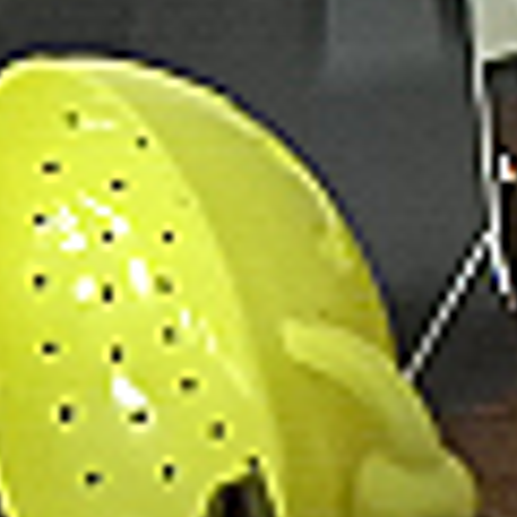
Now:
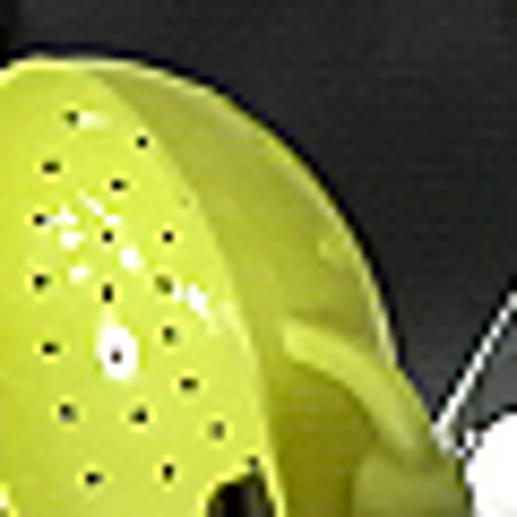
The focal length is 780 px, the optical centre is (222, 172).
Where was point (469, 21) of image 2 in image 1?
[409, 35]
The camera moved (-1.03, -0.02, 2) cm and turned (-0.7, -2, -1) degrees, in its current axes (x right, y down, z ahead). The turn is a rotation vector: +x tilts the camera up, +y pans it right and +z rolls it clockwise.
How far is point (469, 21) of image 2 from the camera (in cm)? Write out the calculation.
In image 1: (409, 35)
Lens distortion: small
Without the rotation = (409, 35) rotated by (0.7, 2, 1) degrees = (441, 27)
Disparity in x = 441 - 469 = -28 px
Pixels from centre = 441 - 222 = 219 px
Depth = (focal length * move right - pixels from centre * move ahead) / disparity = (780 * (-1.03) - 219 * 2) / (-28) = (-803.4 - 438) / (-28) = -1241.4 / (-28) = 44.3 cm
